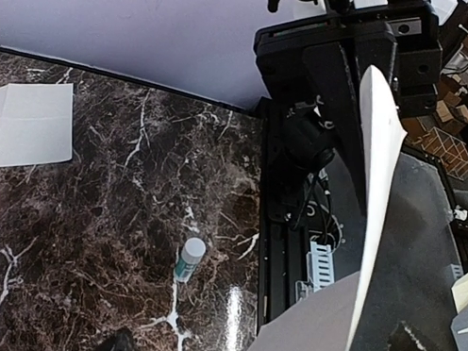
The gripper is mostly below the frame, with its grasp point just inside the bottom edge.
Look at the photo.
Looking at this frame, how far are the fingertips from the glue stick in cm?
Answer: 25.6 cm, roughly.
